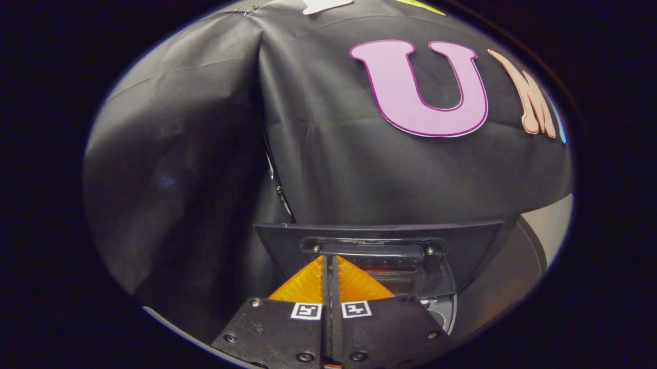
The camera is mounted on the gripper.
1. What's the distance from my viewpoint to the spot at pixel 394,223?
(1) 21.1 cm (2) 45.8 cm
(2) 45.8 cm
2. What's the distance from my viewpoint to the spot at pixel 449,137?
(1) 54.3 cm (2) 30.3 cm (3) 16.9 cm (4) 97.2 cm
(2) 30.3 cm
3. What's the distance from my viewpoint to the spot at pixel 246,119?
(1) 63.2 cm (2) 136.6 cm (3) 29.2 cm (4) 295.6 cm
(3) 29.2 cm
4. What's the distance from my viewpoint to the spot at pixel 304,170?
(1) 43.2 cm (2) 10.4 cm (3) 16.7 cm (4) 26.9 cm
(1) 43.2 cm
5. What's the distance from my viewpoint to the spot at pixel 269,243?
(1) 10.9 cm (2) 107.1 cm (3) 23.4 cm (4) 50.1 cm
(3) 23.4 cm
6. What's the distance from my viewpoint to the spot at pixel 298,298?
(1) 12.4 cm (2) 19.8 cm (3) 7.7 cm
(3) 7.7 cm
